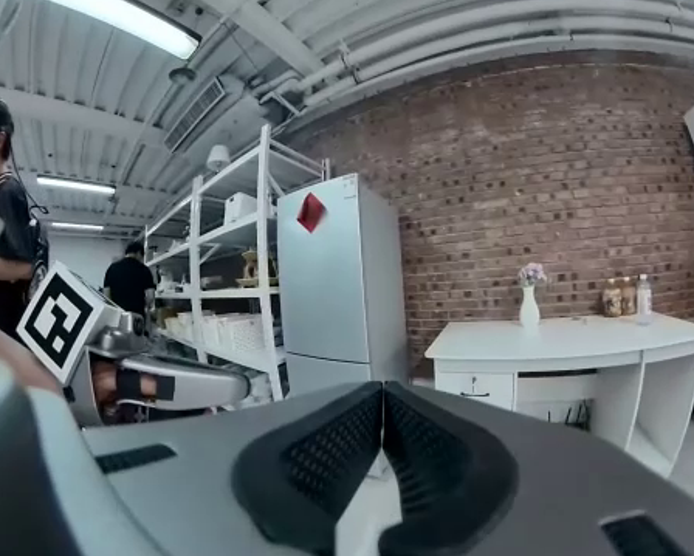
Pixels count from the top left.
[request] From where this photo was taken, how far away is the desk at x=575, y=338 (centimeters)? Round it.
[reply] around 65 cm
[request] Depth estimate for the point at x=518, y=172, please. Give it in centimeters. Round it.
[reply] around 107 cm
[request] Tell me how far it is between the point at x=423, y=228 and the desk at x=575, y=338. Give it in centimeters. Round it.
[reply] around 103 cm
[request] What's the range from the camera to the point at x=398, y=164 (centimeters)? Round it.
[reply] around 150 cm
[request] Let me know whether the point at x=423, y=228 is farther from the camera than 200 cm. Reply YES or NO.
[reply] NO
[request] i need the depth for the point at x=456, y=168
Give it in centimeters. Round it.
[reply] around 128 cm
